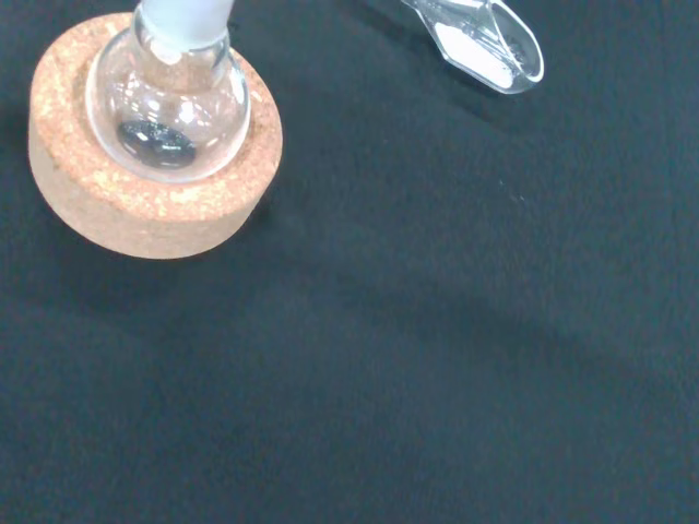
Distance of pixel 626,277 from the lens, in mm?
326
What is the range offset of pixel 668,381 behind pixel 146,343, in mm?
97
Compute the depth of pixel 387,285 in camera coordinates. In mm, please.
263
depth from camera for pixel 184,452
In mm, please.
206
